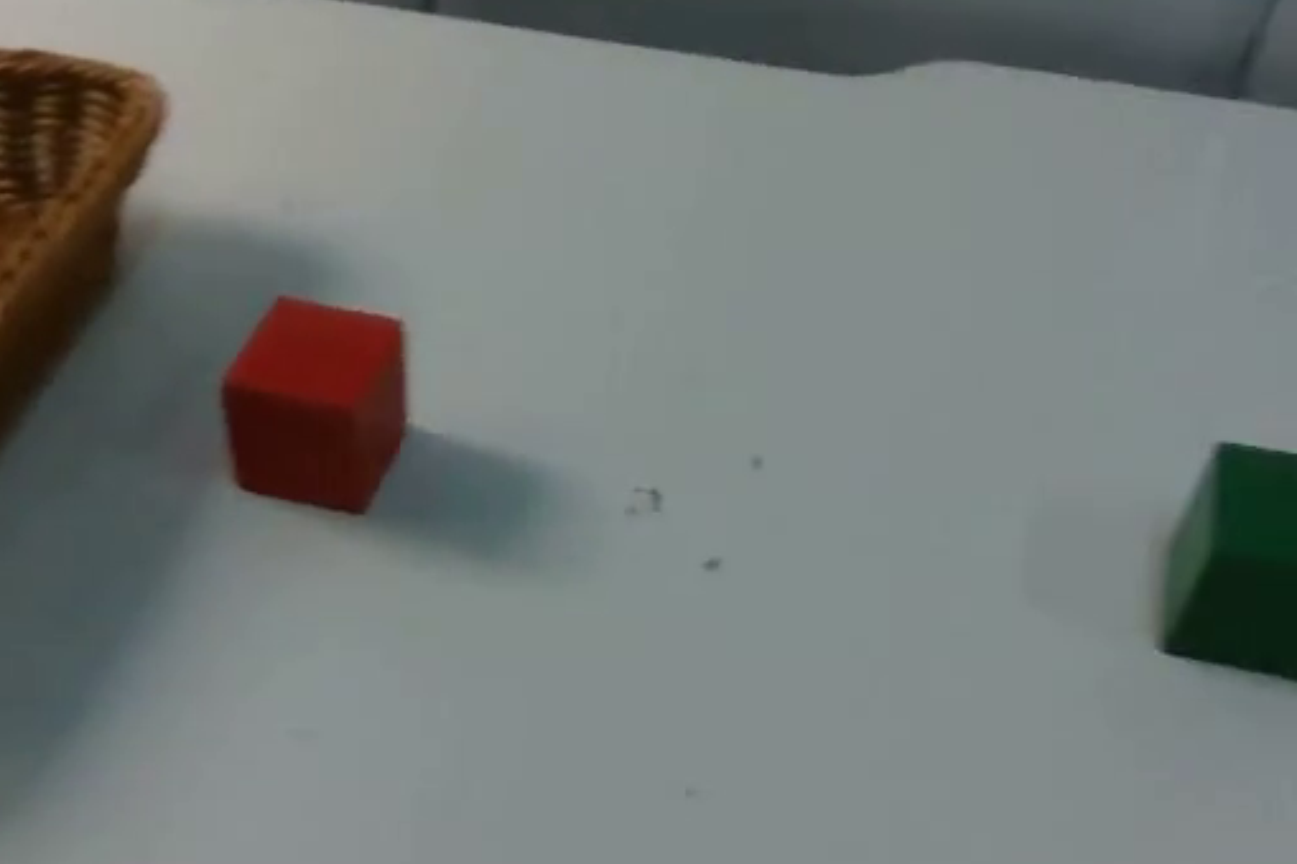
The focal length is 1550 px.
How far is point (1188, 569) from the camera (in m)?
0.493
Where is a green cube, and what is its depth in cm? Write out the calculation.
Location: (1234, 554)
Endpoints: (1226, 442), (1226, 666)
Apparent span = 666 - 442 = 224 px
Physical span ~ 7.0 cm
Distance from the camera = focal length * physical span / apparent span = 1550 * 7.0 / 224 = 48.4 cm
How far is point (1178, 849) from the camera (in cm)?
45.2
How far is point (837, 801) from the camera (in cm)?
46.5
